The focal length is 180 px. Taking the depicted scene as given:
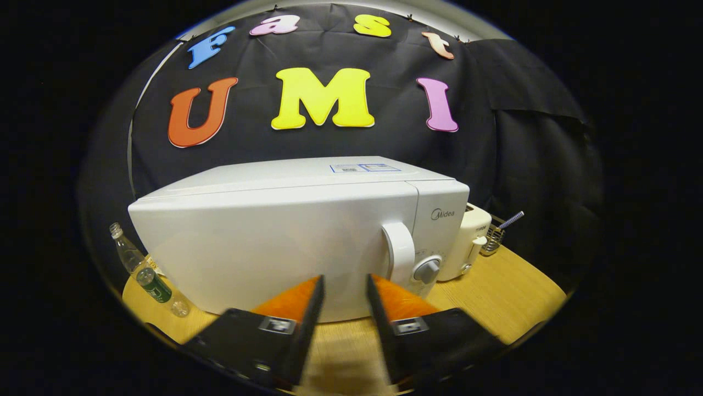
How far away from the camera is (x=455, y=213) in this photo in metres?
0.157

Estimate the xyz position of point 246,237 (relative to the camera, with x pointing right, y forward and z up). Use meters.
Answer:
(-0.082, 0.120, -0.034)

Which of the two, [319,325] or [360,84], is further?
[360,84]

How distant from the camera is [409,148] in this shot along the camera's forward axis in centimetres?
59.9

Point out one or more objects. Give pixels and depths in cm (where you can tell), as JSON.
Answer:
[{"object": "clear plastic bottle", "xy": [147, 271]}, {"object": "round grey dial", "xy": [427, 271], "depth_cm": 17.2}, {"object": "white toaster", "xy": [466, 242], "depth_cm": 23.7}, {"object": "white microwave oven", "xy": [285, 242], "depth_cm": 12.9}, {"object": "small wire holder", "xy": [494, 237]}, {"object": "pale wooden table", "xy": [511, 291]}]

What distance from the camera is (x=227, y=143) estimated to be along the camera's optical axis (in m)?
0.447

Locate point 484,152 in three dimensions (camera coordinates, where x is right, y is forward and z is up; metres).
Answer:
(0.614, 0.594, 0.246)

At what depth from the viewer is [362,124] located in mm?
552

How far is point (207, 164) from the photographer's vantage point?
0.436 meters

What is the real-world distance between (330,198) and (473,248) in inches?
10.82

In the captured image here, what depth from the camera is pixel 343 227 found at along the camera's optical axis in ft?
0.443

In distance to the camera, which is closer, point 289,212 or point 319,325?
point 289,212

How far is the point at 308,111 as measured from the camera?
0.503 metres

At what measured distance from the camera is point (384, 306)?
0.094 metres

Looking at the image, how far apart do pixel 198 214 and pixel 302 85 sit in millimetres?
587

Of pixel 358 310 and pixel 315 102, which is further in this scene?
pixel 315 102

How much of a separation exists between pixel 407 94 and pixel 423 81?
5.09 inches

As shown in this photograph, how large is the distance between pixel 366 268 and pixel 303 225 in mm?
77
